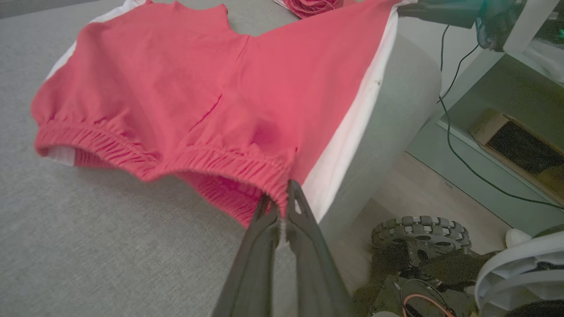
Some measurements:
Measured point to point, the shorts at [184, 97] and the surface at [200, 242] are 5 in apart.
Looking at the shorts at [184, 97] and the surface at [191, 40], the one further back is the surface at [191, 40].
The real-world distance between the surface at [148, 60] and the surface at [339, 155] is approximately 9 in.
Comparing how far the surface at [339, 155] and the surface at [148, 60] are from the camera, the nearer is the surface at [339, 155].
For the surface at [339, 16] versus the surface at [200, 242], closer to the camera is the surface at [200, 242].
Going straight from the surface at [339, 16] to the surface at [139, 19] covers 10 in.
